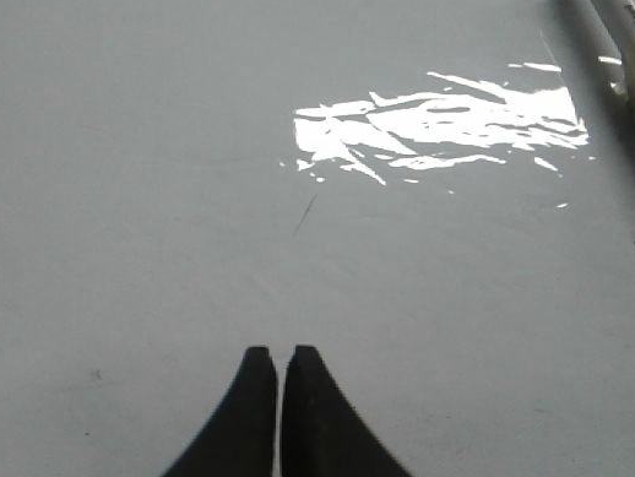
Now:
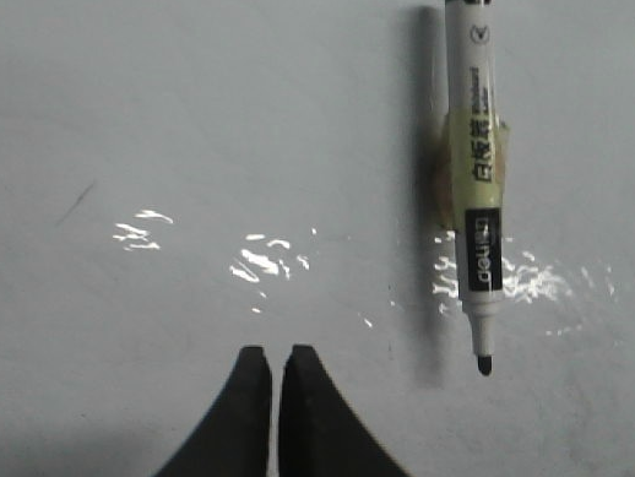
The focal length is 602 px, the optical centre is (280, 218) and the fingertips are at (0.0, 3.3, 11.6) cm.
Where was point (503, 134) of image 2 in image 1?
out of view
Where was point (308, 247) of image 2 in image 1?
[525, 216]
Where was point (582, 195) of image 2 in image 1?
out of view
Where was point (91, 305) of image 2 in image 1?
[337, 299]
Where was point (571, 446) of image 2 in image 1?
out of view
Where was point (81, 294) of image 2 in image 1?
[326, 291]
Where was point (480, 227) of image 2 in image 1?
out of view
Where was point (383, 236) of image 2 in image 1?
[604, 192]
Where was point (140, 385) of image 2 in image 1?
[400, 371]
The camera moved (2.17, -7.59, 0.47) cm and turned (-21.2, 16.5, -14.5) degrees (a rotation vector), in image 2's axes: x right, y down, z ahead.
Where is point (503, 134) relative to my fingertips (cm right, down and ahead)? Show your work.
In image 1: out of view, so can't triangulate
Depth by eye ≈ 20.4 cm
Right of the camera = (x − centre x) × depth ÷ focal length = (503 − 280) × 20.4 ÷ 602 = 7.6 cm
Down from the camera = (y − centre y) × depth ÷ focal length = (134 − 218) × 20.4 ÷ 602 = -2.8 cm
Offset = (right, down, depth) − fingertips = (7.6, -2.8, 20.4) − (0.0, 3.3, 11.6) = (7.6, -6.1, 8.8) cm
Is that point where the fingertips would close? no
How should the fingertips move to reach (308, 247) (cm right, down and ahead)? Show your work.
In image 1: (525, 216)
Lens distortion: small
Without the rotation = (525, 216) rotated by (21.2, -16.5, 14.5) degrees = (368, 33)
Parallax in y = 33 − 247 = -214 px
Pixels from centre = 33 − 218 = -185 px
Depth = (focal length × move down − pixels from centre × move ahead) ÷ parallax = (602 × (-7.59) − (-185) × 0.47) ÷ (-214) = (-4569.18 − (-86.95)) ÷ (-214) = -4482.23 ÷ (-214) = 20.9 cm
Right of the camera = (x − centre x) × depth ÷ focal length = (308 − 280) × 20.9 ÷ 602 = 1.0 cm
Down from the camera = (y − centre y) × depth ÷ focal length = (247 − 218) × 20.9 ÷ 602 = 1.0 cm
Offset = (right, down, depth) − fingertips = (1.0, 1.0, 20.9) − (0.0, 3.3, 11.6) = (1.0, -2.3, 9.3) cm
Is that point where the fingertips would close? no
